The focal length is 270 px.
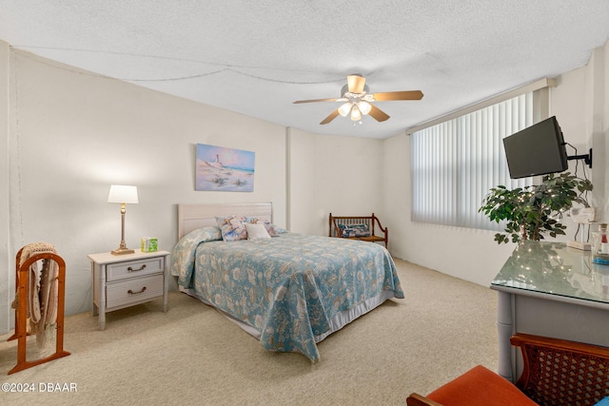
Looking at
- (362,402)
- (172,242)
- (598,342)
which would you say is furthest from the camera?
(172,242)

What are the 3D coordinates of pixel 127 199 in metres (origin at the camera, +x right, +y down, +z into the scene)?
(-1.86, -0.04, 2.84)

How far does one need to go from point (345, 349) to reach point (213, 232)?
218cm

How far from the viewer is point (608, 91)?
244 cm

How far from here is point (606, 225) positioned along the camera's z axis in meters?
1.58

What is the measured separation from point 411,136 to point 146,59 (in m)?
4.50

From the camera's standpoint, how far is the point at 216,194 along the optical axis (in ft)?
13.5

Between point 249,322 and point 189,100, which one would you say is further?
point 189,100

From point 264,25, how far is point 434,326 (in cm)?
312

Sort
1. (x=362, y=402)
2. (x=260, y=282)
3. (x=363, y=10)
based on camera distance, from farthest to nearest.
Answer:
1. (x=260, y=282)
2. (x=363, y=10)
3. (x=362, y=402)

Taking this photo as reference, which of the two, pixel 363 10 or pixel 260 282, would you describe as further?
pixel 260 282

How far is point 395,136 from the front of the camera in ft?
18.8

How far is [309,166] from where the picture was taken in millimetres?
5473

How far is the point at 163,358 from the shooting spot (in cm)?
212

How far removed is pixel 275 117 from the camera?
4527 mm

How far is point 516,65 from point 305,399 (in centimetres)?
360

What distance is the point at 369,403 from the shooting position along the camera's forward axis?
166 cm

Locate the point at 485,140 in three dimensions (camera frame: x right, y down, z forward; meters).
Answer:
(2.62, -0.91, 3.90)

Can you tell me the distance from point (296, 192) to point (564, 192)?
12.3 feet

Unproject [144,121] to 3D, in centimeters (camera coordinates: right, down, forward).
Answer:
(-202, -103, 339)

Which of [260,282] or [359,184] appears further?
[359,184]

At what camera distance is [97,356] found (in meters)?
2.14

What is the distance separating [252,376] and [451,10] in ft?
9.86
